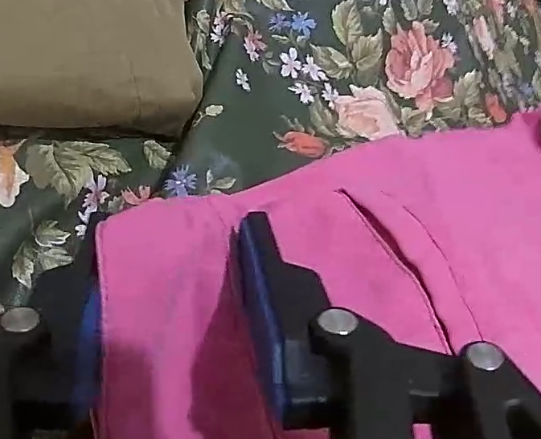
Q1. depth from camera for pixel [83, 154]
A1. approximately 17.4 centimetres

Q2. How far from the camera would you say pixel [60, 347] is?
A2. approximately 7.7 centimetres

Q3. Give me the depth of pixel [47, 125].
A3. approximately 16.2 centimetres

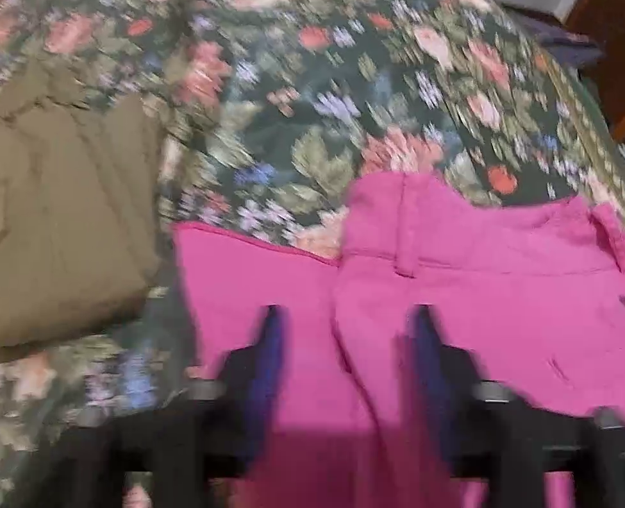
Q4. depth from camera for pixel [561, 457]
A4. approximately 6.0 centimetres

Q5. How far from the camera would you say pixel [474, 430] is?
A5. approximately 6.9 centimetres

Q6. Give me the depth of pixel [459, 385].
A6. approximately 7.9 centimetres

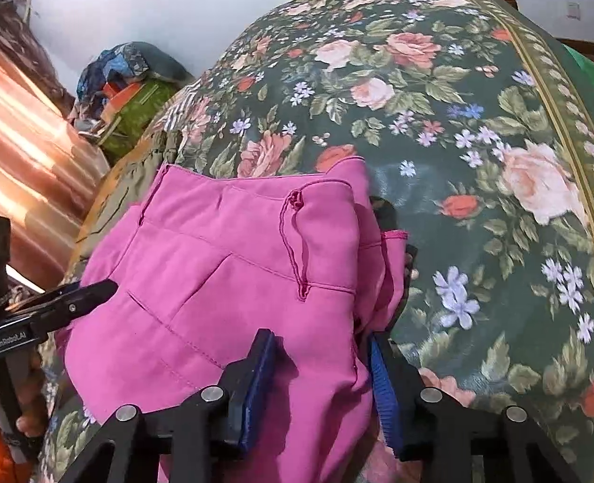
Q7. depth from camera for pixel [107, 442]
A7. approximately 5.0 centimetres

Q8. How far from the camera would you say pixel [326, 477] is?
A8. approximately 7.9 centimetres

Q9. Give me the depth of pixel [117, 267].
A9. approximately 19.1 centimetres

